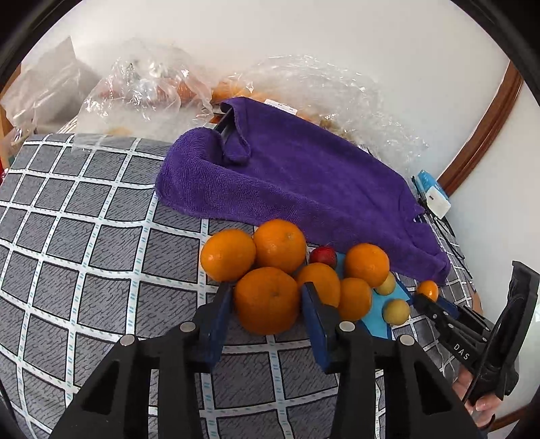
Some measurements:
Prompt: How much larger is the depth of point (x=361, y=99) than that of point (x=222, y=367)?
Response: 24.4 cm

Prompt: Looking at this photo, what's the depth of point (x=166, y=125)?
Response: 19.0 cm

Prompt: Along the viewing direction, how far away is point (x=316, y=104)?
Response: 33.4 cm

